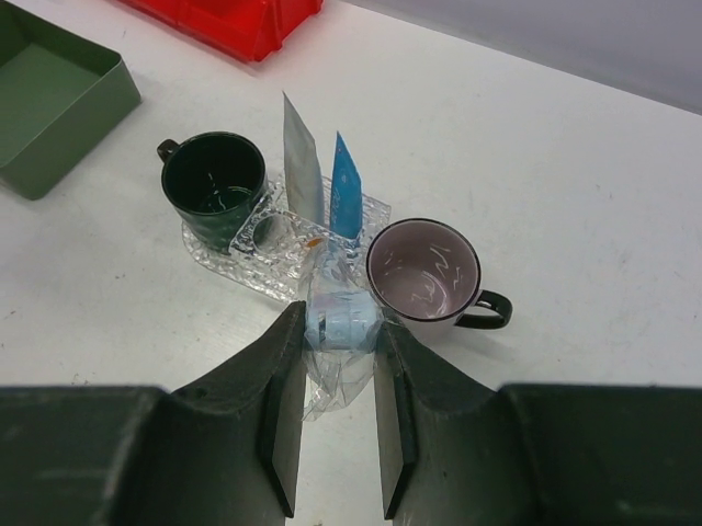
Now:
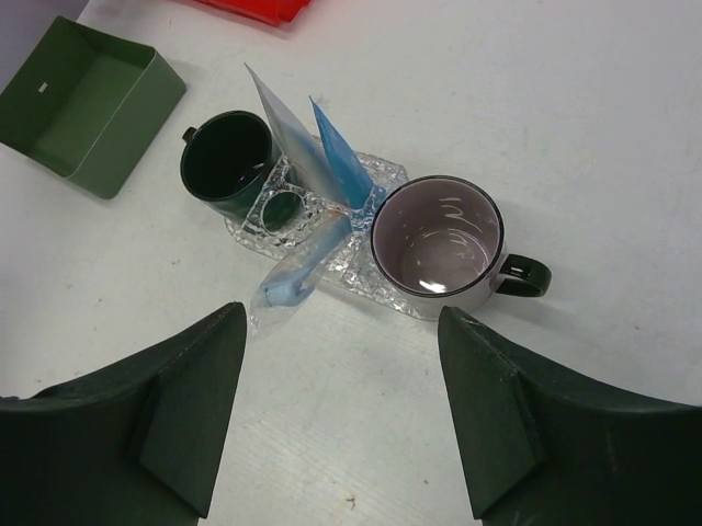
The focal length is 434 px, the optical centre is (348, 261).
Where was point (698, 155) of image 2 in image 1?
[592, 230]
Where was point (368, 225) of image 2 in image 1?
[360, 253]
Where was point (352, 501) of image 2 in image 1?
[320, 525]
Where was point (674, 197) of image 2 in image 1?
[578, 260]
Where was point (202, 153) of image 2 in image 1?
[185, 167]
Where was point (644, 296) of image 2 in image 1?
[562, 335]
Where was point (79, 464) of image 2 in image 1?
on the gripper
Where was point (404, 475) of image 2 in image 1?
[371, 495]
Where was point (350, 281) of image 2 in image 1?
hidden
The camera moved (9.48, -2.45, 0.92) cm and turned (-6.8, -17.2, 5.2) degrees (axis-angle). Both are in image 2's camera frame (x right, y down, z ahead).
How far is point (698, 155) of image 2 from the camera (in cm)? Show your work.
Match in image 1: (592, 230)
Lens distortion: small
Without the rotation = (592, 230) rotated by (6.8, 17.2, -5.2) degrees = (807, 126)
Parallax in x = 807 - 698 = 109 px
Pixels from centre = 807 - 348 = 459 px
Depth = (focal length × move right - pixels from centre × move ahead) / parallax = (434 × 9.48 - 459 × 0.92) / 109 = (4114.32 - 422.28) / 109 = 3692.04 / 109 = 33.9 cm
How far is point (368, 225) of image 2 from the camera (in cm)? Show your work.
Match in image 1: (360, 253)
Lens distortion: small
Without the rotation = (360, 253) rotated by (6.8, 17.2, -5.2) degrees = (493, 192)
Parallax in x = 493 - 368 = 125 px
Pixels from centre = 493 - 348 = 145 px
Depth = (focal length × move right - pixels from centre × move ahead) / parallax = (434 × 9.48 - 145 × 0.92) / 125 = (4114.32 - 133.4) / 125 = 3980.92 / 125 = 31.8 cm
